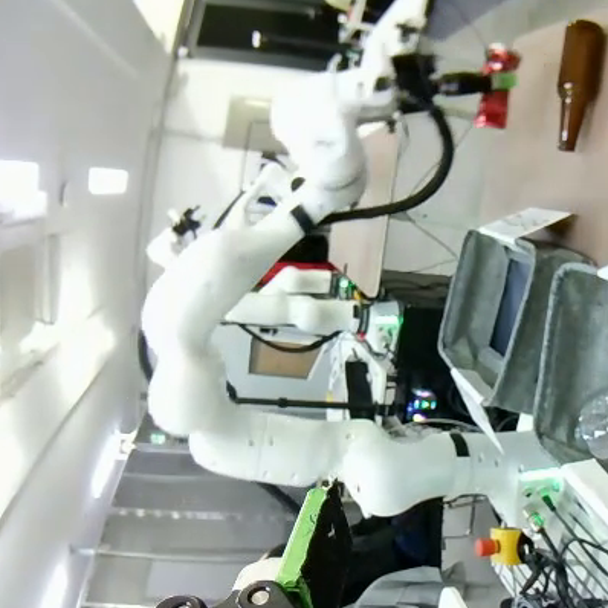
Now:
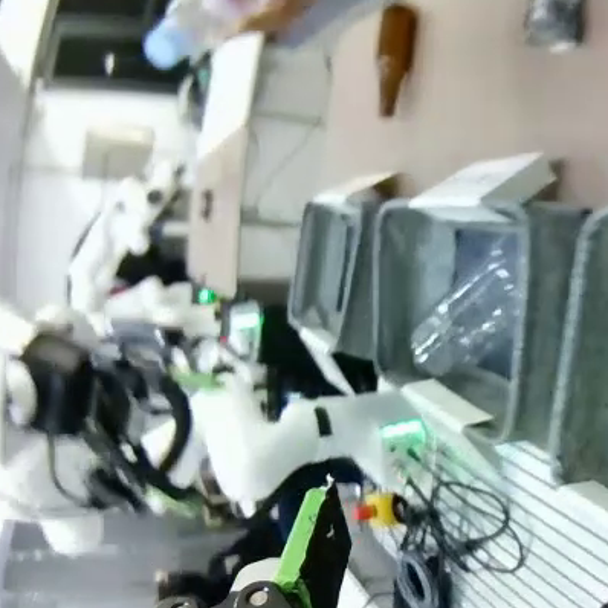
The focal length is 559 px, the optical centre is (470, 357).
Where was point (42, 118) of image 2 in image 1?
[183, 84]
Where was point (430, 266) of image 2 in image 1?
[604, 331]
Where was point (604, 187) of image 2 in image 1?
out of view
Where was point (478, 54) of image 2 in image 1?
out of view
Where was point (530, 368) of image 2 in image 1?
out of view
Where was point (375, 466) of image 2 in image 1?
[508, 508]
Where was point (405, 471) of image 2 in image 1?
[538, 517]
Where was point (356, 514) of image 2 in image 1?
[480, 547]
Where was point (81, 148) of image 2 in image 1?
[224, 118]
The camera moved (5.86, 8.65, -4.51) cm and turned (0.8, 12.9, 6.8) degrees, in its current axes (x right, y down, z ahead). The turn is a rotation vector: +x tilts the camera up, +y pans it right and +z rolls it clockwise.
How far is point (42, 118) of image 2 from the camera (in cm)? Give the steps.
Match in image 1: (183, 84)
Lens distortion: too large to triangulate
Depth ≈ 366.8 cm
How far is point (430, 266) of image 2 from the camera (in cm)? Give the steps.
Match in image 1: (604, 331)
Lens distortion: small
Without the rotation = (604, 331) rotated by (-0.8, -12.9, -6.8) degrees = (472, 332)
Parallax in y = 332 − 266 = 66 px
Pixels from centre = 332 − 357 = -25 px
Depth = (focal length × move down − pixels from centre × move ahead) / parallax = (559 × 8.65 − (-25) × (-4.51)) / 66 = (4835.35 − 112.75) / 66 = 4722.6 / 66 = 71.6 cm
